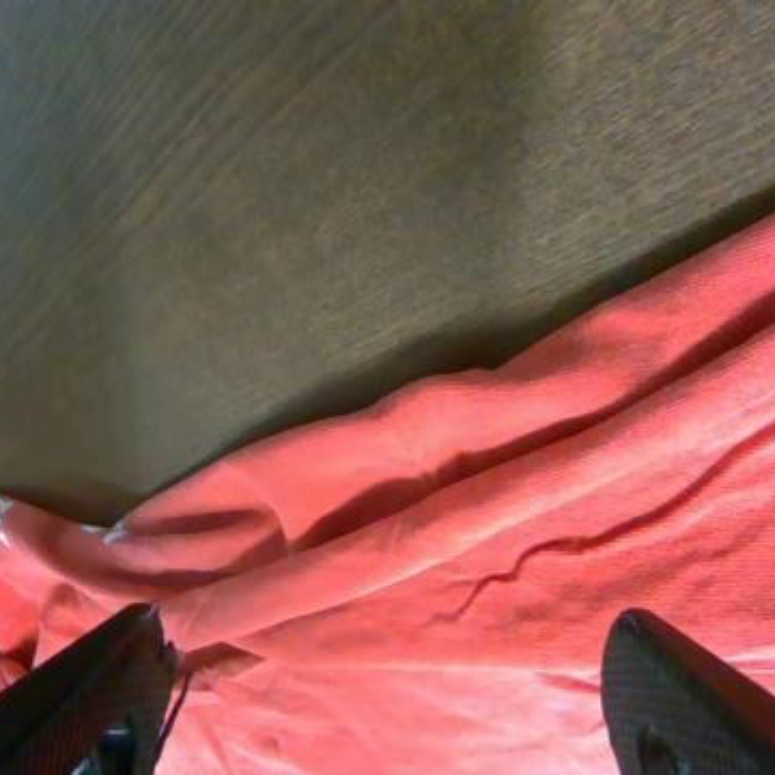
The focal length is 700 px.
Operator: Is the fabric near x=767, y=459 left or right of the robot hand?
A. right
B. left
Robot: A.
Operator: i need the depth for the fabric near x=767, y=459
A. 151 mm
B. 326 mm
Robot: A.
